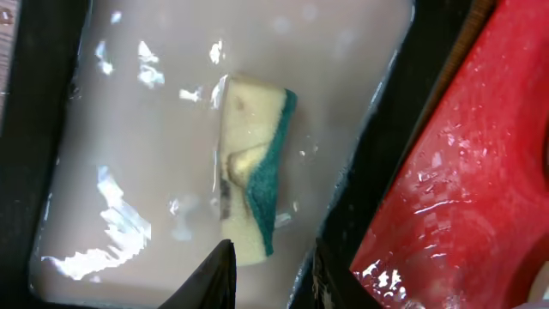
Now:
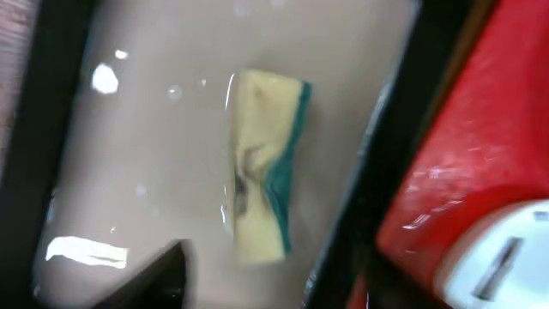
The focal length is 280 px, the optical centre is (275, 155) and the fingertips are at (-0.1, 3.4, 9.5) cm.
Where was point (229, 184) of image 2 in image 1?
[216, 182]
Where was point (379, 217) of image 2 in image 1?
[365, 225]
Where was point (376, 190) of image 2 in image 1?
[363, 197]
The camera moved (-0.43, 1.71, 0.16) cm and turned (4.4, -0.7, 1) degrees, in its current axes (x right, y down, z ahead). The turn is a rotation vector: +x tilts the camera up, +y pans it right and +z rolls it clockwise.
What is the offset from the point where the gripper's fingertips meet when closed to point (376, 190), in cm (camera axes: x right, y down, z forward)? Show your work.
In image 1: (363, 197)
Lens distortion: small
Without the rotation = (363, 197) rotated by (-4.4, 0.7, -1) degrees = (369, 218)
Disparity in y = 218 - 190 = 28 px
Pixels from centre = 218 - 155 = 63 px
Depth = (focal length * move down - pixels from centre * move ahead) / disparity = (280 * 1.71 - 63 * 0.16) / 28 = (478.8 - 10.08) / 28 = 468.72 / 28 = 16.7 cm
Right of the camera = (x - centre x) * depth / focal length = (376 - 275) * 16.7 / 280 = 6.0 cm
Down from the camera = (y - centre y) * depth / focal length = (190 - 155) * 16.7 / 280 = 2.1 cm
Offset = (right, down, depth) - fingertips = (6.0, 2.1, 16.7) - (-0.1, 3.4, 9.5) = (6.1, -1.3, 7.2) cm
Between the fingers? no
